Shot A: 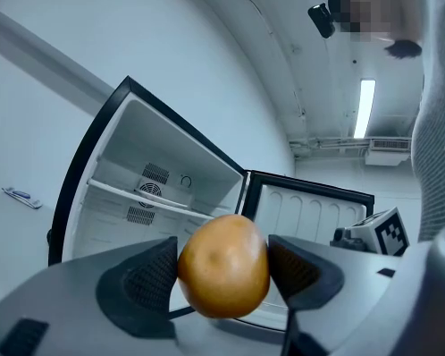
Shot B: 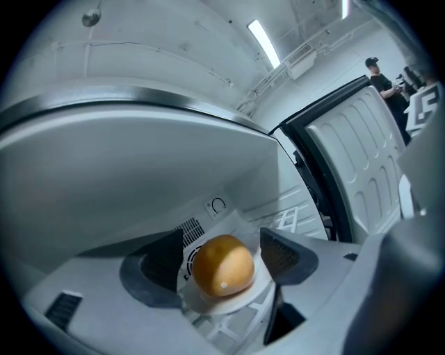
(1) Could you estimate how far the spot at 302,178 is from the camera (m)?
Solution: 0.20 metres
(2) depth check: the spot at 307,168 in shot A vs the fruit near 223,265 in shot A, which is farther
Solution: the spot at 307,168 in shot A
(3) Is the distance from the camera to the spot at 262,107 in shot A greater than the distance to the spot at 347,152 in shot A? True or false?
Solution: false
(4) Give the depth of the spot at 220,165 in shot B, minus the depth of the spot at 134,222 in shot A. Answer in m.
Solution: -0.25 metres
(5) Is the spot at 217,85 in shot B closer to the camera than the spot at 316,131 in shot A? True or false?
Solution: true
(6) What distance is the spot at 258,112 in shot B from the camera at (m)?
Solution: 3.19 metres
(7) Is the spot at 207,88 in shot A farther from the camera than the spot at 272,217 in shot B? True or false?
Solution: true
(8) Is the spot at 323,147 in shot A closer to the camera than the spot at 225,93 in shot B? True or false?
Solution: false
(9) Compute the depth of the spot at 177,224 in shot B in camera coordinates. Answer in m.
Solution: 0.20 metres
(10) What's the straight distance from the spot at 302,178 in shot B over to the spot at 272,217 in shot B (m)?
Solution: 0.12 metres
